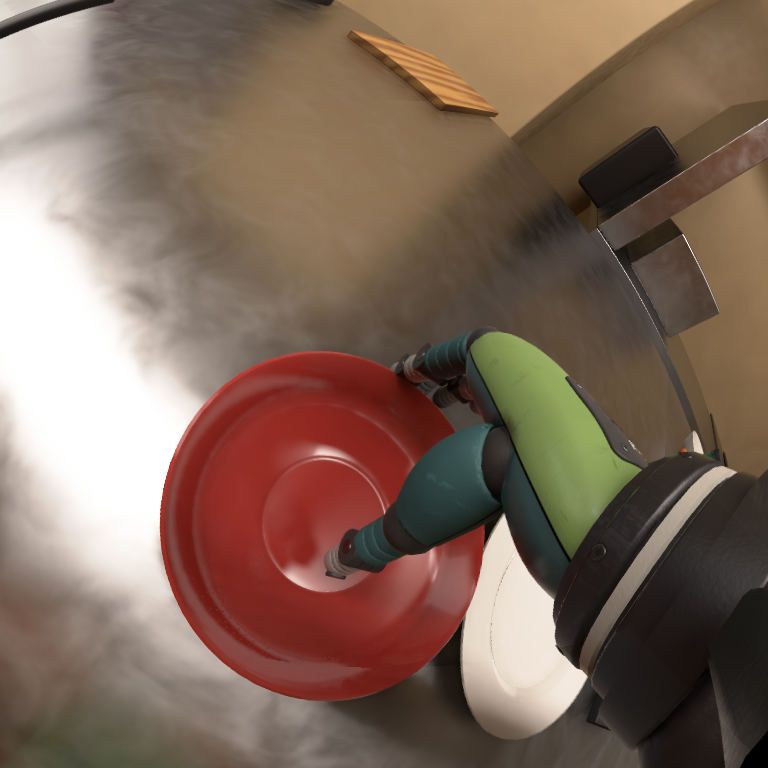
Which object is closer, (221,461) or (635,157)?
(221,461)

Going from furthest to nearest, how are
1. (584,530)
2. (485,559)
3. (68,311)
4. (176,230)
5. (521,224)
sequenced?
(521,224), (485,559), (176,230), (68,311), (584,530)

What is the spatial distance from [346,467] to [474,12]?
1548 mm

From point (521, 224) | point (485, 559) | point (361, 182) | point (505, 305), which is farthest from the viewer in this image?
point (521, 224)

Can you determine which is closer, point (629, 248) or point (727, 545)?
point (727, 545)

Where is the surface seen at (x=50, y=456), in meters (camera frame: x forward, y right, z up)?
(0.120, -0.163, -0.035)

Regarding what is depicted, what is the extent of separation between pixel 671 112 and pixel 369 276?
6.466 ft

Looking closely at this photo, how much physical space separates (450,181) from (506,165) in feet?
1.12

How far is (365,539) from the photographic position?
0.434 feet

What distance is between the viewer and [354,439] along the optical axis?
0.21 m

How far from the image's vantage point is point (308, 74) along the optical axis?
373 mm

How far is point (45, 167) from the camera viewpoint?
0.14 metres

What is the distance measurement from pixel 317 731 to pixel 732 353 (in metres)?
2.53

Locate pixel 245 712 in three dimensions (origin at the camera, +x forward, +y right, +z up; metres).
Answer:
(0.124, -0.073, -0.173)

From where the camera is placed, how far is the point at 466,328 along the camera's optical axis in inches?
13.18

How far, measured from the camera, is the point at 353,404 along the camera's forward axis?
21.4 cm

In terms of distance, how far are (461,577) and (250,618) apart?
0.12 metres

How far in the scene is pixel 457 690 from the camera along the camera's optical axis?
0.634ft

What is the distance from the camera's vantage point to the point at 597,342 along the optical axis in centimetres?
56.2

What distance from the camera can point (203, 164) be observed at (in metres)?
0.23

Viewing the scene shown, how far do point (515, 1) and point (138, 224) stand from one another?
1.47 m

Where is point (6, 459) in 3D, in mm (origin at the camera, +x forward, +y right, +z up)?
(104, -184, -37)
